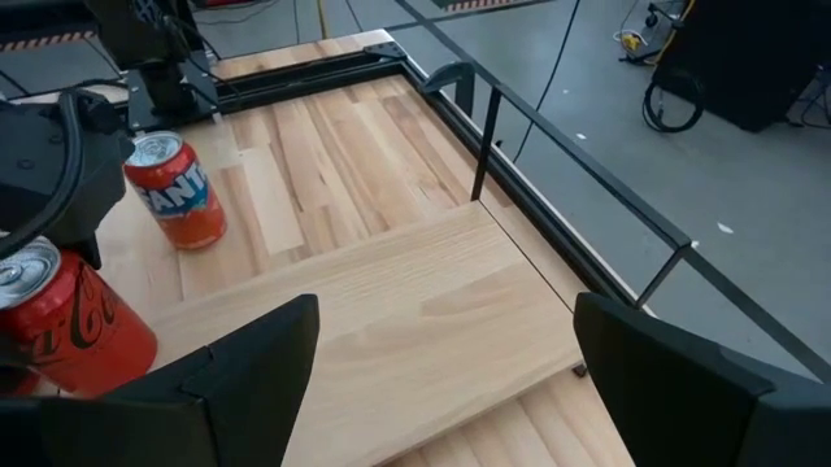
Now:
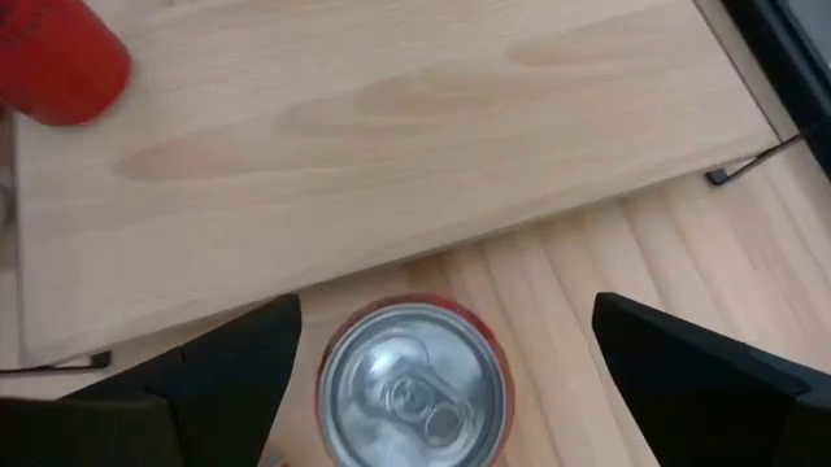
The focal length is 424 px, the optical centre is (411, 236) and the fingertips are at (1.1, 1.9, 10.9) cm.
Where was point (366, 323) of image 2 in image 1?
out of view
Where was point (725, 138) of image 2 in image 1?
[570, 347]
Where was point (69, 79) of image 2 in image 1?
[120, 367]
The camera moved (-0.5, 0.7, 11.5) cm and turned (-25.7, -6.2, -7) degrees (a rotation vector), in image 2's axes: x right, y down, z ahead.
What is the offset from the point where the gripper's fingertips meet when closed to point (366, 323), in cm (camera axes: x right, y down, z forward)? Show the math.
Same point in image 1: out of view, so can't triangulate
Estimated depth ≈ 13.1 cm
Right of the camera = (x - centre x) * depth / focal length = (366 - 411) * 13.1 / 424 = -1.4 cm
Down from the camera = (y - centre y) * depth / focal length = (323 - 236) * 13.1 / 424 = 2.7 cm
Offset = (right, down, depth) - fingertips = (-1.4, 2.7, 13.1) - (1.1, 1.9, 10.9) = (-2.5, 0.8, 2.2) cm
Is that point where the fingertips would close? no
